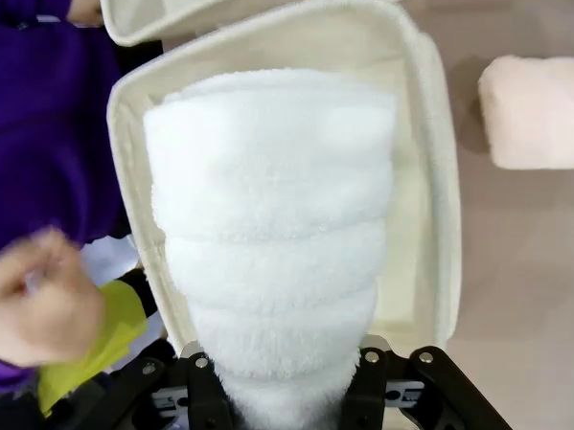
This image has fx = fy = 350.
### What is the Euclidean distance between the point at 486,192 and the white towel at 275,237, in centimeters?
roughly 23.8cm

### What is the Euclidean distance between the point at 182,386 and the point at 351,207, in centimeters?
roughly 7.3cm

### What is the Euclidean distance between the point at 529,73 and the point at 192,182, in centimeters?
roughly 20.1cm

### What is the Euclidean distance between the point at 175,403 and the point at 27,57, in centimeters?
roughly 43.9cm

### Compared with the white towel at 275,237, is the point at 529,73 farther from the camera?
yes

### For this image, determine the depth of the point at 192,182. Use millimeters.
roughly 77mm

